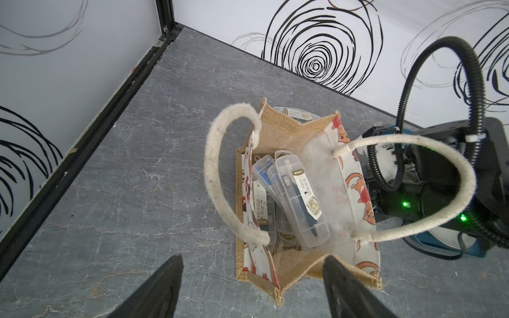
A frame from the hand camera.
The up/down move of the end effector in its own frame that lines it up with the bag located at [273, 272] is 0.073 m down.
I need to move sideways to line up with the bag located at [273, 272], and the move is 0.019 m to the right.
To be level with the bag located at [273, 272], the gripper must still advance 0.041 m.
